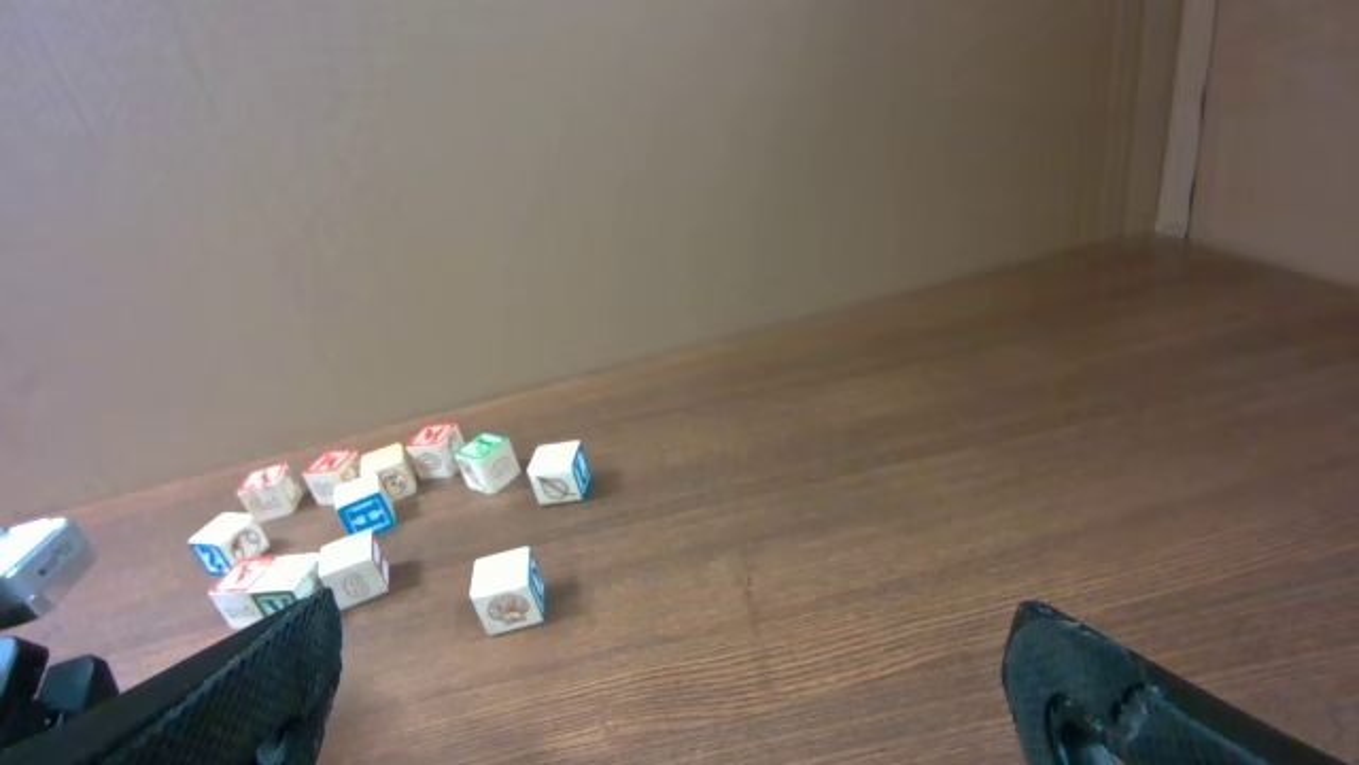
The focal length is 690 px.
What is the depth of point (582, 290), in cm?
60.3
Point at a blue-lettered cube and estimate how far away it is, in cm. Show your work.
Location: (559, 466)
Endpoints: (530, 477), (589, 468)
Size in pixels = sqrt((589 - 530)^2 + (477 - 468)^2) = 60 px
Actual size ≈ 3.8 cm
Depth = focal length * actual size / size in pixels = 690 * 3.8 / 60 = 43.7 cm
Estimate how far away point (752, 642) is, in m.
0.319
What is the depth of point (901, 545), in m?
0.356
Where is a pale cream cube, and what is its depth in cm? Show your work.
Location: (355, 572)
Endpoints: (321, 582), (382, 558)
Size in pixels = sqrt((382 - 321)^2 + (582 - 558)^2) = 66 px
Actual size ≈ 3.6 cm
Depth = focal length * actual size / size in pixels = 690 * 3.6 / 66 = 37.6 cm
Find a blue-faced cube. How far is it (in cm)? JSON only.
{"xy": [228, 540], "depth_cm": 45.4}
